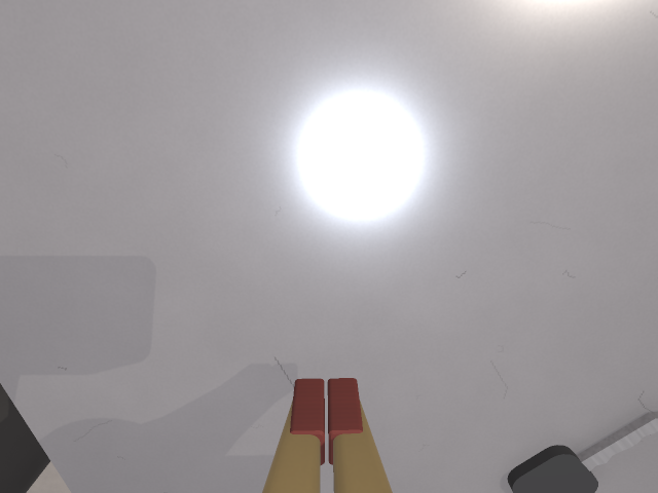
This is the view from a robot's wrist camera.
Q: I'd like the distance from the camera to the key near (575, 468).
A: ~13.0cm
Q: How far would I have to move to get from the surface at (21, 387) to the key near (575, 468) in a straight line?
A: ~18.4cm
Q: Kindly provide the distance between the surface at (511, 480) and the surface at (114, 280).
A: ~14.6cm
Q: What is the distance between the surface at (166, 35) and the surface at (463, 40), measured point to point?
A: ~6.9cm
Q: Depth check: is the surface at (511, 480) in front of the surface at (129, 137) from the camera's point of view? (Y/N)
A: N
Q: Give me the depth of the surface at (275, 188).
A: ~10.1cm
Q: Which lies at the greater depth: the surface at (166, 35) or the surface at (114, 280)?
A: The surface at (114, 280)
